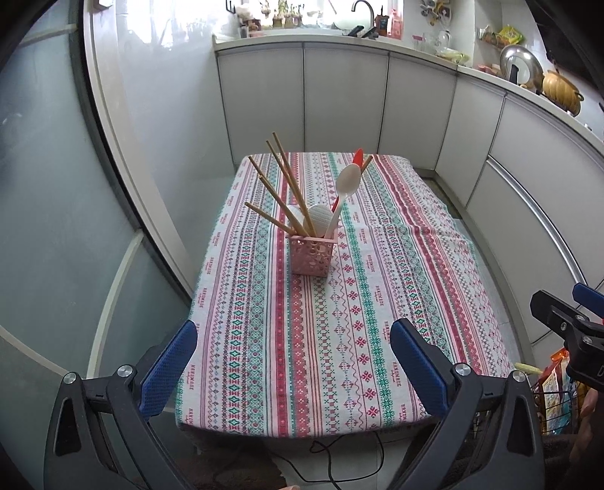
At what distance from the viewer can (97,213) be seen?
0.228 m

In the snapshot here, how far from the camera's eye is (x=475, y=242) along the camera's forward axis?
89.8 cm

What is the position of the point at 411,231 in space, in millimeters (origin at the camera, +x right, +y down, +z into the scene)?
(269, -53, 488)

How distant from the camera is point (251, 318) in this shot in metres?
0.368

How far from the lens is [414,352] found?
80 millimetres

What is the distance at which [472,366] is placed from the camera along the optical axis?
28.4 cm

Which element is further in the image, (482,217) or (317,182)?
(482,217)

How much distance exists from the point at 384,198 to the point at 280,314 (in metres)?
0.419

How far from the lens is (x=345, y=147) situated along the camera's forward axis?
113.6 cm

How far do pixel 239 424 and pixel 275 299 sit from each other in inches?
8.51

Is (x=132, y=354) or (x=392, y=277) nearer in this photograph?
(x=132, y=354)

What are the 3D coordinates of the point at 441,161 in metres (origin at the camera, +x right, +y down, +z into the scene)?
(0.869, -0.555, 1.101)

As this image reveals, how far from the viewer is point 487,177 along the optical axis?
0.730 metres

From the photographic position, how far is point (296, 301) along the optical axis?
38.9 cm

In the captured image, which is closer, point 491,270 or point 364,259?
point 364,259

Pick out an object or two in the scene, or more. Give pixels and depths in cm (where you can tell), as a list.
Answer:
- glass door (45, 188)
- white rice paddle (319, 216): 35.2 cm
- red spoon (357, 156): 32.4 cm
- striped tablecloth (355, 313): 37.3 cm
- pink perforated utensil holder (313, 254): 37.4 cm
- cable (330, 463)

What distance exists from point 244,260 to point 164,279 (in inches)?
6.86

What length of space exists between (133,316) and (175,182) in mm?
469
